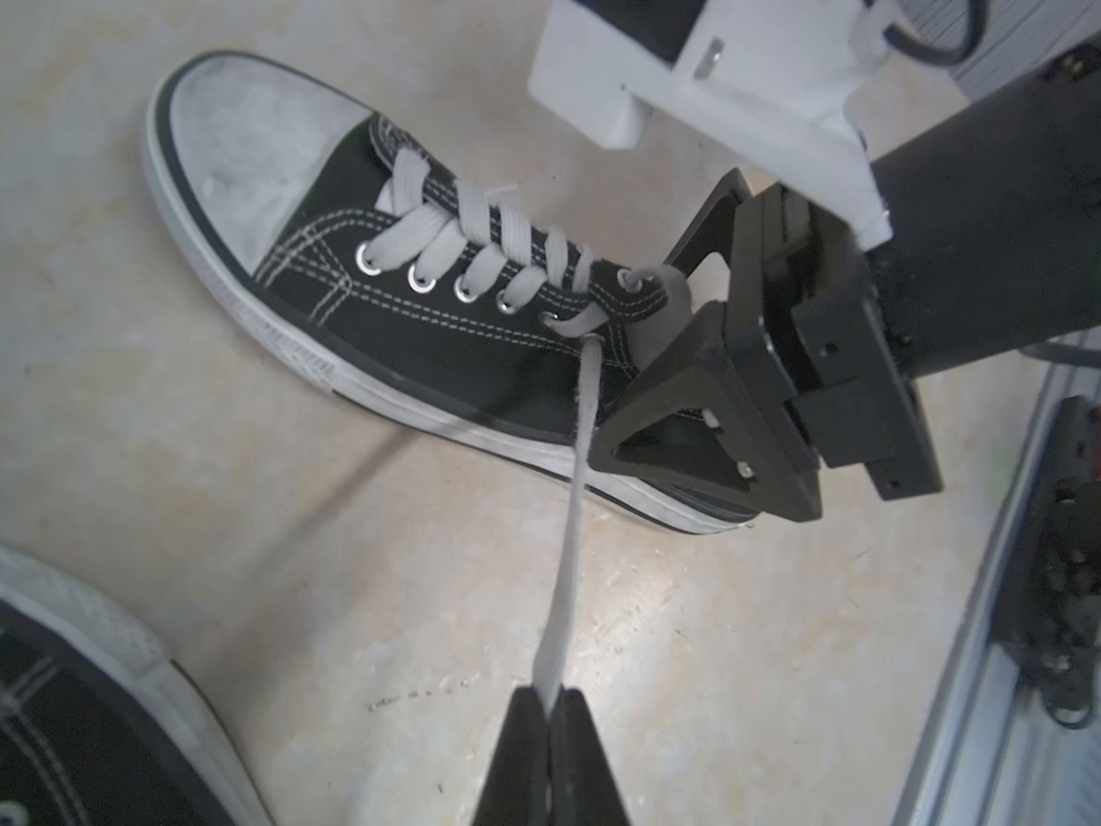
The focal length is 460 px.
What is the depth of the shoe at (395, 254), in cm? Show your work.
Physical size ≈ 8.1 cm
Endpoints: (324, 389), (442, 166)
Size in the image = √((442 − 324)² + (389 − 166)²) = 252 px
Depth = focal length × physical size / size in the image = 460 × 8.1 / 252 = 14.8 cm
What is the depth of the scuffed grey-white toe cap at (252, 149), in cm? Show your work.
Physical size ≈ 5.2 cm
Endpoints: (165, 85), (307, 190)
Size in the image = √((307 − 165)² + (190 − 85)²) = 177 px
Depth = focal length × physical size / size in the image = 460 × 5.2 / 177 = 13.5 cm
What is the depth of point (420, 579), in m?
0.167
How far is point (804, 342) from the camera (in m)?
0.092
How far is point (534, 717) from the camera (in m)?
0.080
